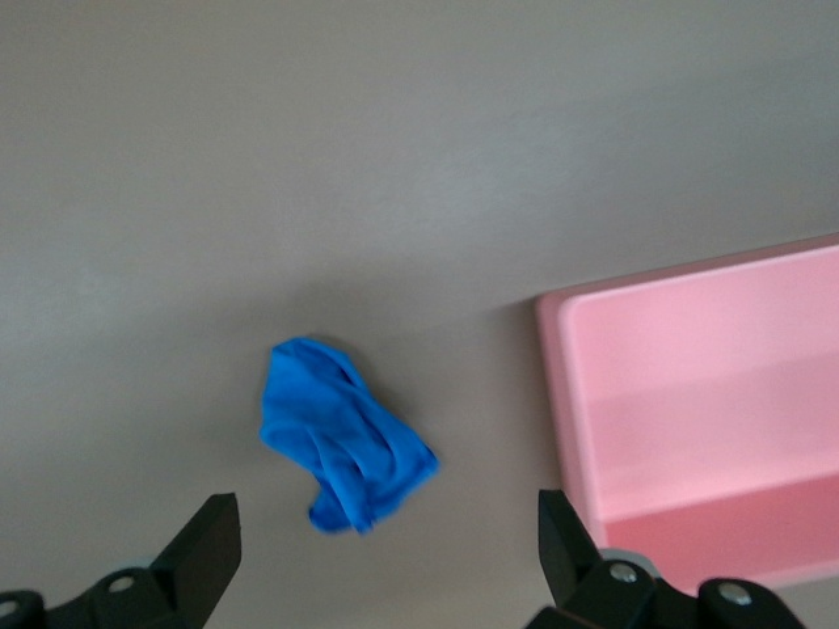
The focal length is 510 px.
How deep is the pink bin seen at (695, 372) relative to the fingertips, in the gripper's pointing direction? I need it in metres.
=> 0.271 metres.
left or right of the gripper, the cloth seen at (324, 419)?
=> Left.
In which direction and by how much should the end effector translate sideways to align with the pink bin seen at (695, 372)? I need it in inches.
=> 9.9 inches right.
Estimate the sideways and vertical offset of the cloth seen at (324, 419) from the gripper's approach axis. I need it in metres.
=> 0.067 metres left, then 0.053 metres down.
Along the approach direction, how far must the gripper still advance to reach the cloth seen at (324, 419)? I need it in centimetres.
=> 24.5 centimetres.
